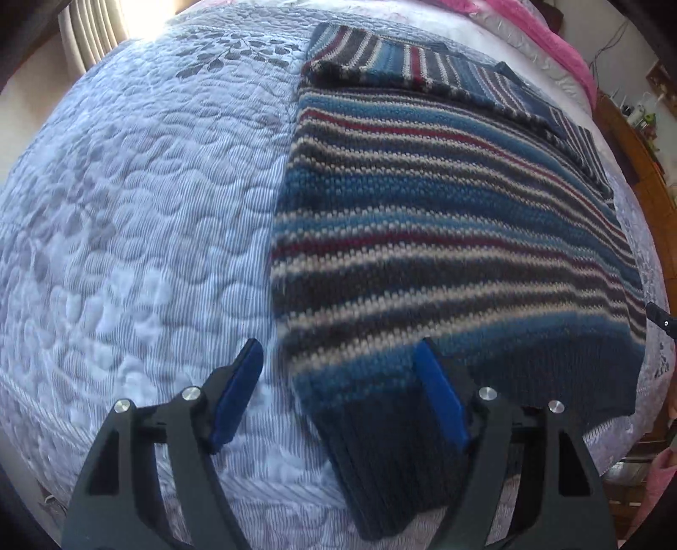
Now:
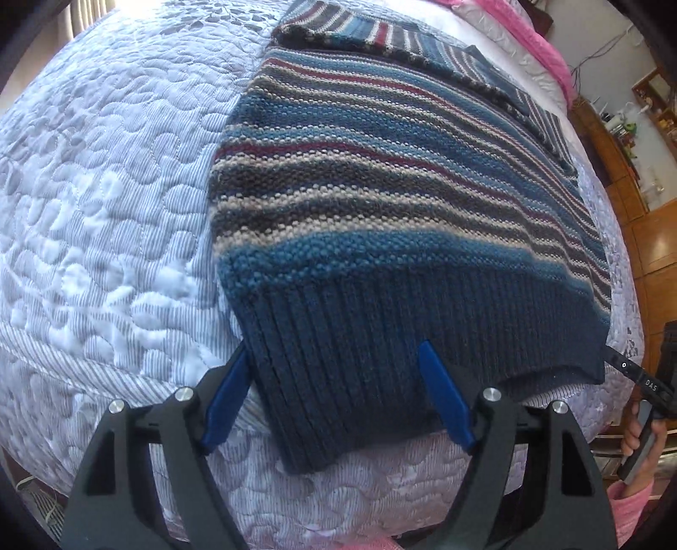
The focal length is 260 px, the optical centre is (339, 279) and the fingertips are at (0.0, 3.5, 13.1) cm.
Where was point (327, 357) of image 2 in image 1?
[401, 458]
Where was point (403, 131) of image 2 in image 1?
[460, 199]
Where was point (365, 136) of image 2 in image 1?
[426, 215]
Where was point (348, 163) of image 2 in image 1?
[415, 258]
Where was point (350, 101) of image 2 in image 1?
[404, 166]
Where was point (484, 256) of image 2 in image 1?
[536, 331]
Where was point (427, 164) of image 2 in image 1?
[487, 239]
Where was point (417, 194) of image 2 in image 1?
[480, 283]
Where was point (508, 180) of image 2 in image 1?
[557, 233]
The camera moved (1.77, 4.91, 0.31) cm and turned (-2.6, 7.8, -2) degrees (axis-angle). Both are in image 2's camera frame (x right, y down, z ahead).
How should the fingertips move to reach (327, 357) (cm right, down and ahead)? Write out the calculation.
Match in image 1: (401, 458)
Lens distortion: too large to triangulate
Depth ≈ 10.8 cm
Right of the camera ≈ -0.5 cm
Down from the camera ≈ 3.4 cm
Offset = (right, down, depth) − fingertips = (-0.5, 3.4, 10.8) − (0.0, 3.5, 13.1) = (-0.5, -0.1, -2.3) cm
Between the fingers? yes
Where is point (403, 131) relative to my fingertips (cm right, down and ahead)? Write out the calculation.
Match in image 1: (460, 199)
Lens distortion: too large to triangulate
Depth ≈ 16.9 cm
Right of the camera ≈ 4.8 cm
Down from the camera ≈ -11.1 cm
Offset = (right, down, depth) − fingertips = (4.8, -11.1, 16.9) − (0.0, 3.5, 13.1) = (4.8, -14.6, 3.8) cm
Between the fingers? no
